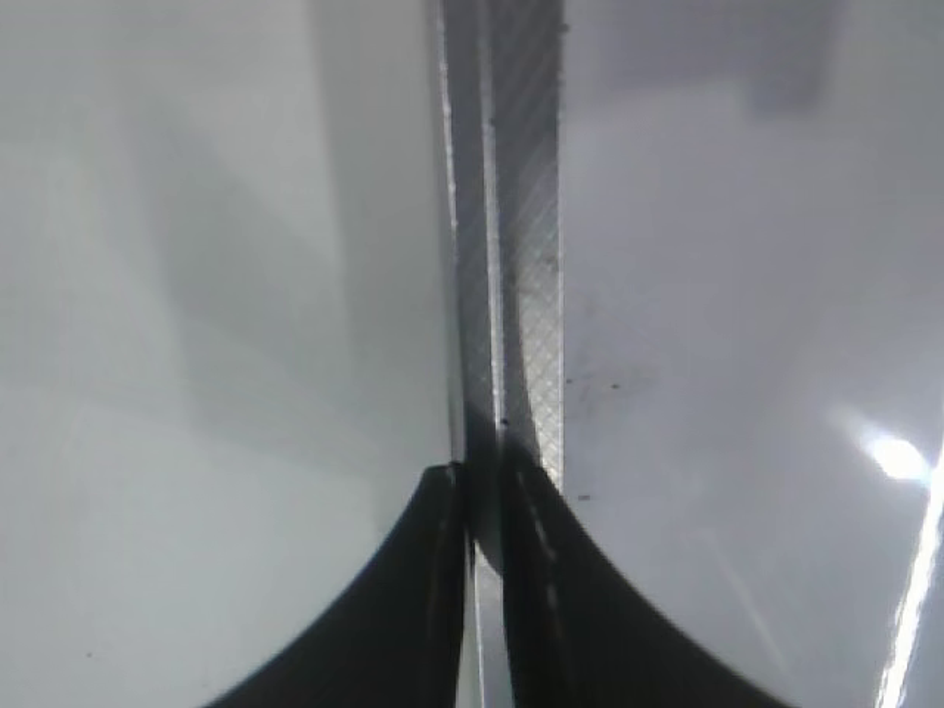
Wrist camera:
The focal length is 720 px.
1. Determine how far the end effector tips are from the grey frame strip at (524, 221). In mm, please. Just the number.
50
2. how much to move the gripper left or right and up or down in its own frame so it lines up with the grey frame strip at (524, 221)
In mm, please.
right: 6; up: 49
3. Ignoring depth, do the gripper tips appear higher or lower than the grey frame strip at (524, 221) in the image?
lower
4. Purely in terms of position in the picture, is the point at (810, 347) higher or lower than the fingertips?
higher
